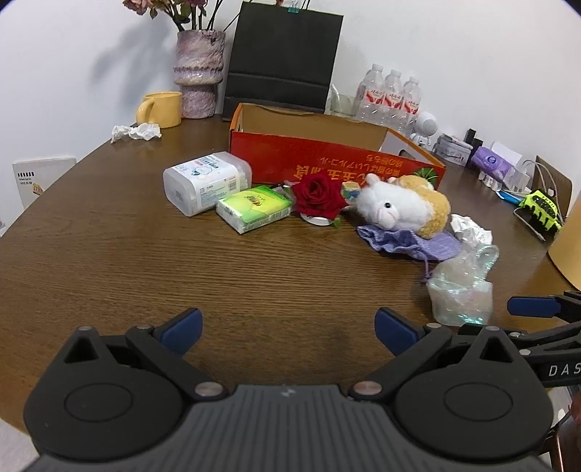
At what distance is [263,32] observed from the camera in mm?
508

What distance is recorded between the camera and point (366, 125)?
538mm

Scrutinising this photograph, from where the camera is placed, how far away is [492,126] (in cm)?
75.8

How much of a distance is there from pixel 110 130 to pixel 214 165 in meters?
0.710

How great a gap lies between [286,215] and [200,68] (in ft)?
1.652

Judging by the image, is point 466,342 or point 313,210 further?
point 313,210

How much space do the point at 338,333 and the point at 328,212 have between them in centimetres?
14.2

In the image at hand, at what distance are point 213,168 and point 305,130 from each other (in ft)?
1.047

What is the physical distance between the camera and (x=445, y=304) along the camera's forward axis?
19.6cm

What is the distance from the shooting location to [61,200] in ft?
0.871

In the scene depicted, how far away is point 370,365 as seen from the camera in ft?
0.569

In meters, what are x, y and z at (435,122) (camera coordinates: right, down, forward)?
(0.454, -0.376, 0.699)

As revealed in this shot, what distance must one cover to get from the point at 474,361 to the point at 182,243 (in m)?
0.243

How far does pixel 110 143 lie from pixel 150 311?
44.2 cm

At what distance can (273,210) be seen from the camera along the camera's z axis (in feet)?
0.911

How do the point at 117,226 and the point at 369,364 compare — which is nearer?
the point at 369,364

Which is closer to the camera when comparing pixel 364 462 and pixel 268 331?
pixel 364 462

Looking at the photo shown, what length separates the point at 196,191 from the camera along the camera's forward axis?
25.7 cm

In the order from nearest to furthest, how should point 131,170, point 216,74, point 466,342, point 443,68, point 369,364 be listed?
point 466,342 < point 369,364 < point 131,170 < point 216,74 < point 443,68

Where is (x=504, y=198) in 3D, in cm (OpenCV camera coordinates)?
(61.6, -12.7, 59.2)

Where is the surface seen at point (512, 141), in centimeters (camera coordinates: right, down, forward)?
(92.9, -42.4, 78.9)

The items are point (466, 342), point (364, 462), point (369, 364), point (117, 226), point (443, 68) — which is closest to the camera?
point (364, 462)

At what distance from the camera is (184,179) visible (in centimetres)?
25.8
